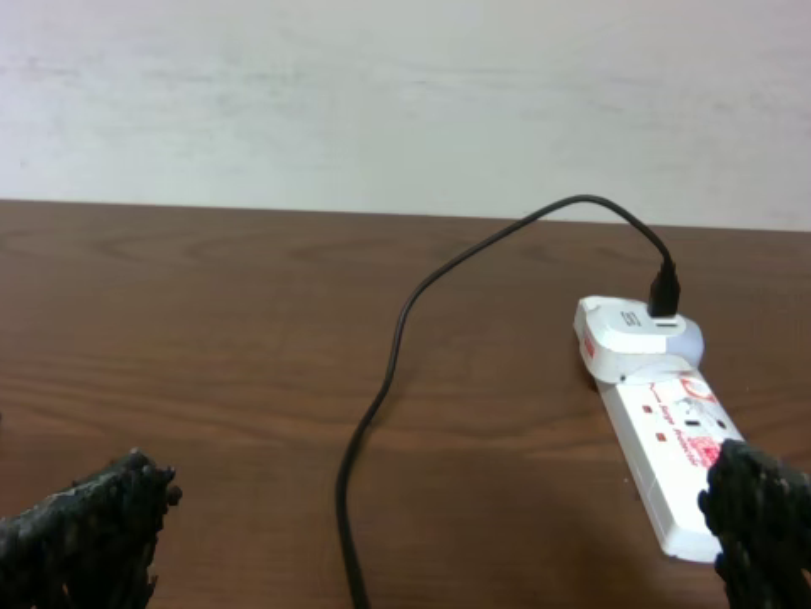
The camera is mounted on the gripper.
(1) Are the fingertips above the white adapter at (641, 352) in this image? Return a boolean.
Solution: False.
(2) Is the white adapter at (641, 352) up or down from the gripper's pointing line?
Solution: Down.
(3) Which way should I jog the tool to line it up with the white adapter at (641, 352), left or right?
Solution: Right.
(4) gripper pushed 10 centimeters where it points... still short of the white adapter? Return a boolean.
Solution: True
